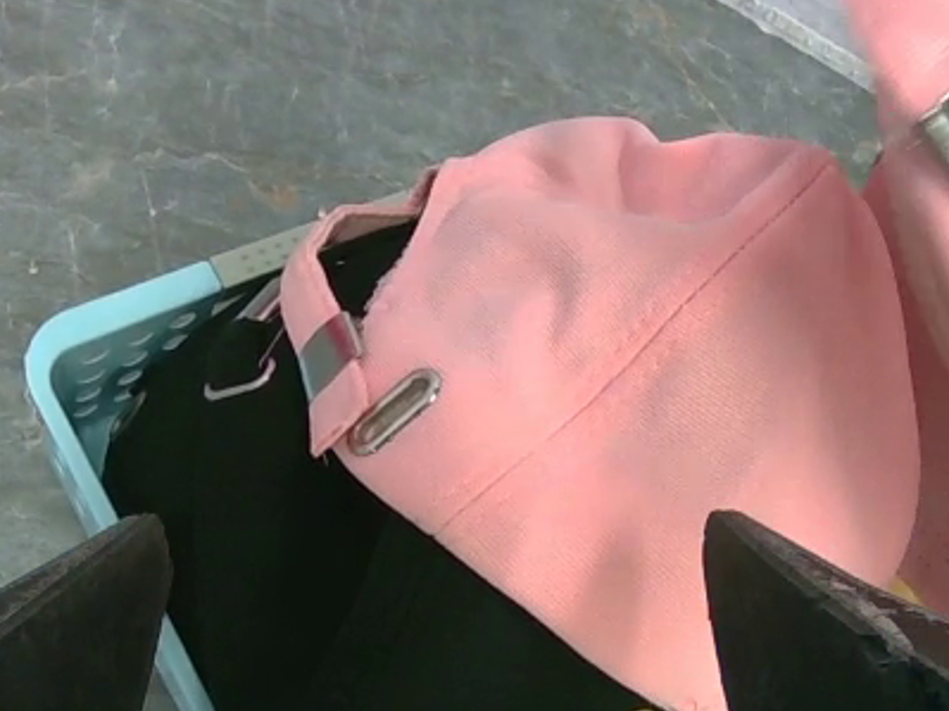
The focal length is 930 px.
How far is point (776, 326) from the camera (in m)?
0.192
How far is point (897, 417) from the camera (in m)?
0.189
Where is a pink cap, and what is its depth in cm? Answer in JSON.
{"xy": [629, 334], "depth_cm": 18.8}
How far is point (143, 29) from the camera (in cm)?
39.8
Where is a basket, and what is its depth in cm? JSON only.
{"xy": [89, 355], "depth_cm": 27.0}
